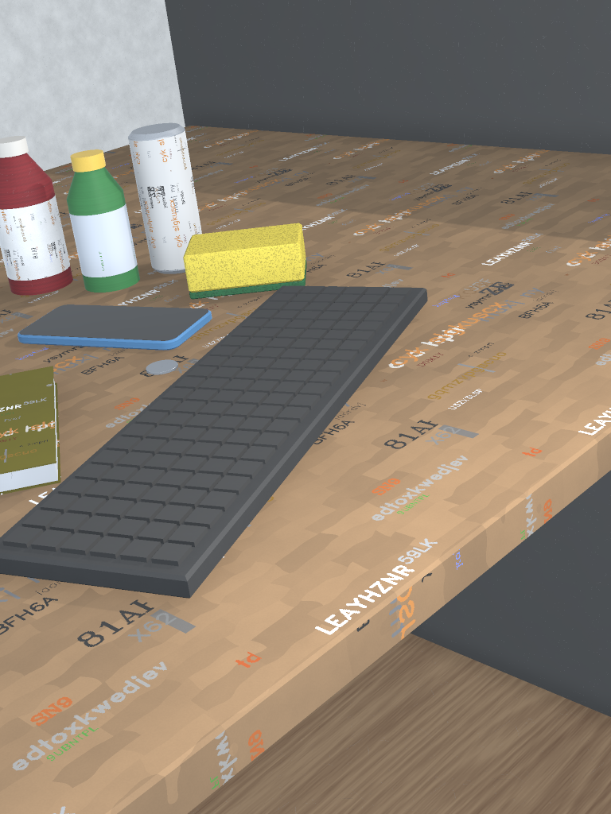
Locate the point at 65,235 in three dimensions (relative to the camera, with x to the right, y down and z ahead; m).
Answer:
(-0.265, -0.190, 1.300)

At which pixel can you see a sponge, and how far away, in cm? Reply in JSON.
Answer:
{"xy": [245, 261], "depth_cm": 103.0}

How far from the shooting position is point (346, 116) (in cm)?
157.9

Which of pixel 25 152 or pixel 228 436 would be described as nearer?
pixel 228 436

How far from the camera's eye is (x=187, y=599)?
609 mm

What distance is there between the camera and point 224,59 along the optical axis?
5.561 ft

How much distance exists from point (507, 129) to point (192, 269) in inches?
21.75

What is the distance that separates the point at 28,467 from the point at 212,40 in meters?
1.11

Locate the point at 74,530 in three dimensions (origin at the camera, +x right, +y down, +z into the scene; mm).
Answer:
(-129, 69, 658)

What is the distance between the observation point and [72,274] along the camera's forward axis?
45.73 inches

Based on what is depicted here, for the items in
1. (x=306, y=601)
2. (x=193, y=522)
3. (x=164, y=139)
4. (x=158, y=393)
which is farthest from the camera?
(x=164, y=139)

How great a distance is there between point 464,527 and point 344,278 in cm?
44.9

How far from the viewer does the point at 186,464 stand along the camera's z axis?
2.339ft

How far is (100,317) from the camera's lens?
100.8 cm

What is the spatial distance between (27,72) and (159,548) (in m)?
3.33

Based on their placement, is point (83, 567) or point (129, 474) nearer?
point (83, 567)

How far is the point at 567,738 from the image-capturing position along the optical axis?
5.398 feet

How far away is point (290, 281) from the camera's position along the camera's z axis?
1038 mm

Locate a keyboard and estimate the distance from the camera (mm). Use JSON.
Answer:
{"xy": [211, 445], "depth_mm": 733}
